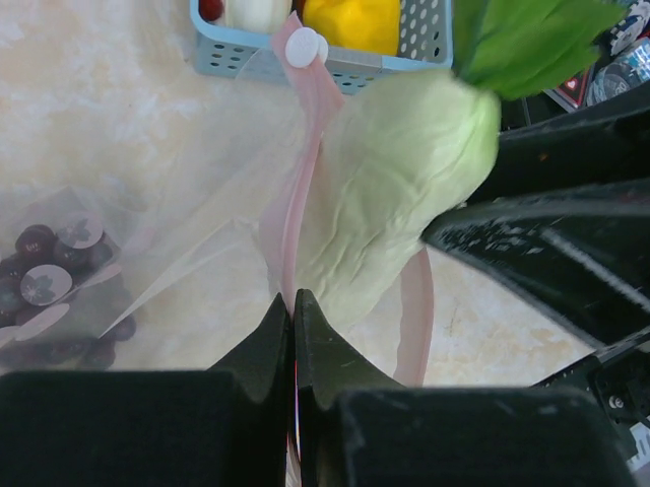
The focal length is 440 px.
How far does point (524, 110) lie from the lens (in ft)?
1.406

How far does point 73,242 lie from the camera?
327 millimetres

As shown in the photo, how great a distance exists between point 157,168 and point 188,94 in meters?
0.071

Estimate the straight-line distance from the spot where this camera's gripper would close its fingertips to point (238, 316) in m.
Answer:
0.230

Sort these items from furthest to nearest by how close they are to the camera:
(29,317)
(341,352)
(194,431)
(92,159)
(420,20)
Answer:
(420,20), (92,159), (29,317), (341,352), (194,431)

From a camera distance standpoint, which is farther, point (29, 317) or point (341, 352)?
point (29, 317)

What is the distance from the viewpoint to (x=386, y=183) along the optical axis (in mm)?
132

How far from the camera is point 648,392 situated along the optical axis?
498 millimetres

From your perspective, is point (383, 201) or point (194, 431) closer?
point (194, 431)

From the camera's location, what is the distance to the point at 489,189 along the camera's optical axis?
18.1 cm

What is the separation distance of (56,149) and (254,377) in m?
0.336

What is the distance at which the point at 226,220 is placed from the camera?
37.0cm

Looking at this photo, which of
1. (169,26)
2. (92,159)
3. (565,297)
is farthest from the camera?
(169,26)

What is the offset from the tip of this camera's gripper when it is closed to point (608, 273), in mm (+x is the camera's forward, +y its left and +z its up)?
(2, -104, 9)

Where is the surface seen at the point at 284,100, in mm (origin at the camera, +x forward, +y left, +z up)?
(397, 37, 130)

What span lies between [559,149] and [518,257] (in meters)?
0.048

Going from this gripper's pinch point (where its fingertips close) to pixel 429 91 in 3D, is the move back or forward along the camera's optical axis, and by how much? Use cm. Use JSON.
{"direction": "back", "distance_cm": 2.6}

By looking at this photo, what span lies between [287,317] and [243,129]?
298 millimetres

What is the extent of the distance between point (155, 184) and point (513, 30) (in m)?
0.304

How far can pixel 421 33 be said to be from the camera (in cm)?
39.4

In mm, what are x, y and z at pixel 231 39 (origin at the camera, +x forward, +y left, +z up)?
(299, 65, 142)

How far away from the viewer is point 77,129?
0.335 meters

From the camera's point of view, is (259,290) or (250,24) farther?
(259,290)

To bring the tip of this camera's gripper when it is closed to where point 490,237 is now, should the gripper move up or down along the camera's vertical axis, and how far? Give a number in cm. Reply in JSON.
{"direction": "up", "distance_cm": 2.1}

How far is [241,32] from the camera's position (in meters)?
0.301

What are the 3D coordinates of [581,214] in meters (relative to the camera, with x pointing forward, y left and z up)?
(0.136, -0.077, 0.009)

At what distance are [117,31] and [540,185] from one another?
0.348m
